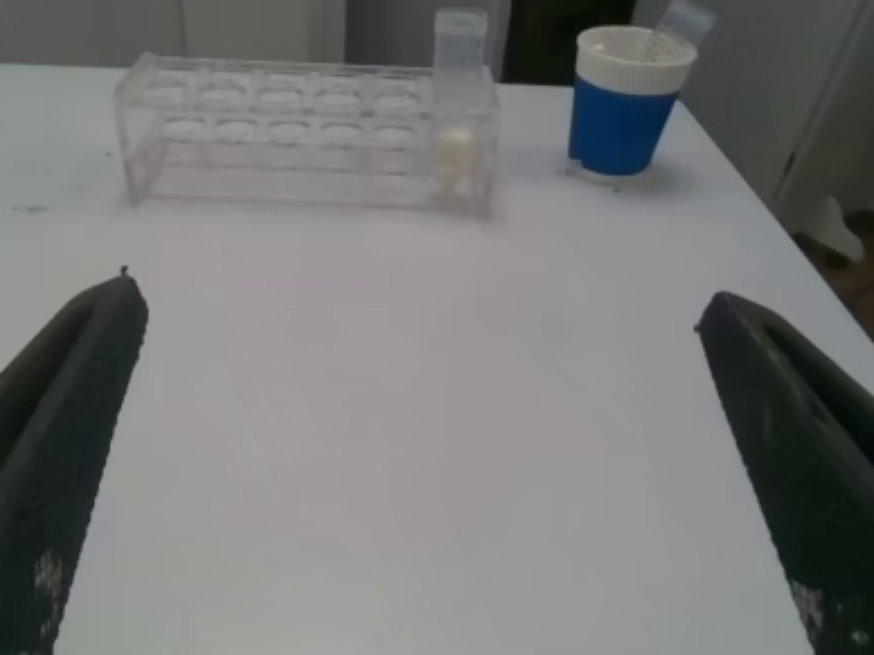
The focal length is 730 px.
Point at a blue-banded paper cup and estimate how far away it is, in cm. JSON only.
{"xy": [634, 61], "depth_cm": 46.2}
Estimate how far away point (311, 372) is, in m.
0.36
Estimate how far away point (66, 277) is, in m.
0.42
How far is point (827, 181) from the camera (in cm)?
165.7
